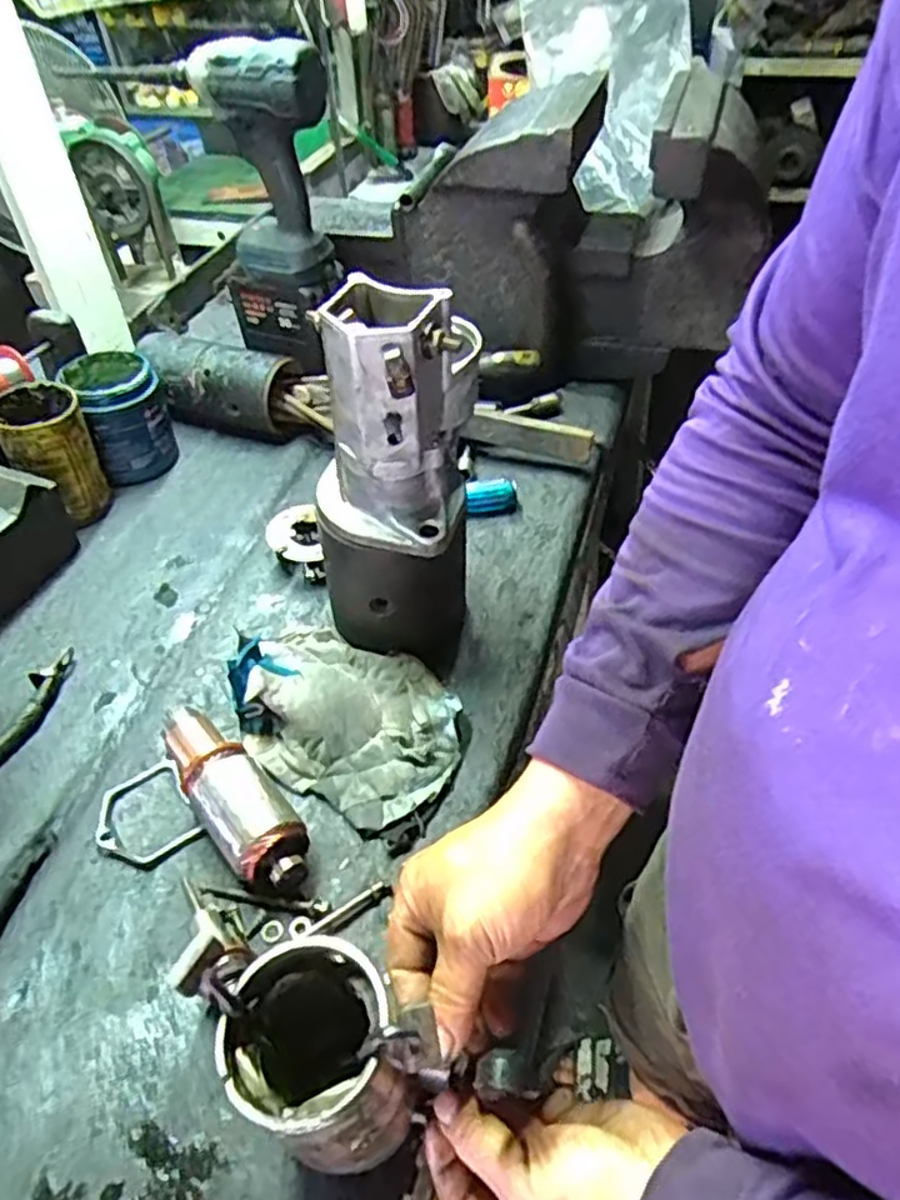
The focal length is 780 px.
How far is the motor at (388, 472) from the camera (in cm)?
55.9
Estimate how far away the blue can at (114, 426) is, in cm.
77.5
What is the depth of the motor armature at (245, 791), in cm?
52.1
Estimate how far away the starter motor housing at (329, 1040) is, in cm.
37.4
